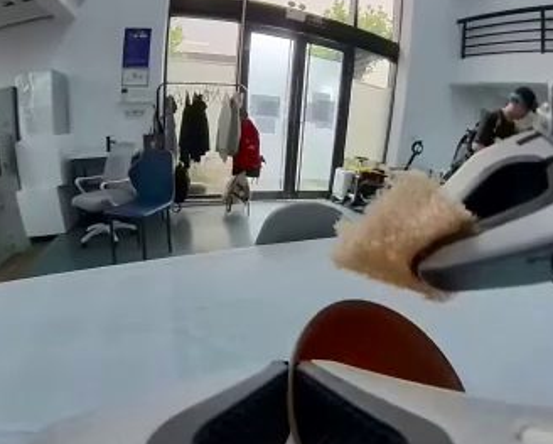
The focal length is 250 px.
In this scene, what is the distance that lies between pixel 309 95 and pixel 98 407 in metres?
4.04

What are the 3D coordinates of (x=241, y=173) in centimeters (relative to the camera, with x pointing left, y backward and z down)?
(41.4, -301.4, -58.7)

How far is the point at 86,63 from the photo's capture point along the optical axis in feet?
7.38

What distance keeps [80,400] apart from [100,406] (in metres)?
0.03

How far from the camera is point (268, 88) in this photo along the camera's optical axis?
11.050 ft

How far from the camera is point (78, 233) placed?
2.31 meters

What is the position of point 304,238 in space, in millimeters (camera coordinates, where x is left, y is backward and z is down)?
(-66, -603, 40)

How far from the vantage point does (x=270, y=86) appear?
3.37m

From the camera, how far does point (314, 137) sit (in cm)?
382.1

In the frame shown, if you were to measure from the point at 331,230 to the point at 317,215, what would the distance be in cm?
5.3

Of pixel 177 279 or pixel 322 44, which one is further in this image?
pixel 322 44

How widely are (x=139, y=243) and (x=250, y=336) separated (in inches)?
87.16

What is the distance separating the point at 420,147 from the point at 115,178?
12.078ft

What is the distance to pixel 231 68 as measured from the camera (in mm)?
3071

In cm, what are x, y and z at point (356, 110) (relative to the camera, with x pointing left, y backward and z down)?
(-128.2, -386.0, -182.6)

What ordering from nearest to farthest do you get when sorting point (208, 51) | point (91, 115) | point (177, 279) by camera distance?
point (177, 279), point (91, 115), point (208, 51)

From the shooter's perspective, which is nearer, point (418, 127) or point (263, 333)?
point (263, 333)

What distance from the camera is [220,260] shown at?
0.47m

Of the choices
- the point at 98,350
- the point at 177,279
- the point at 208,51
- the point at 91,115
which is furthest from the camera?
the point at 208,51

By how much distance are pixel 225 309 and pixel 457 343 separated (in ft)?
1.06

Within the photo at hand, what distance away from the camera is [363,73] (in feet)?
12.18

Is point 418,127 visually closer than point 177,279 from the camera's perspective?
No

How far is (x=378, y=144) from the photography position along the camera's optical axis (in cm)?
414.7
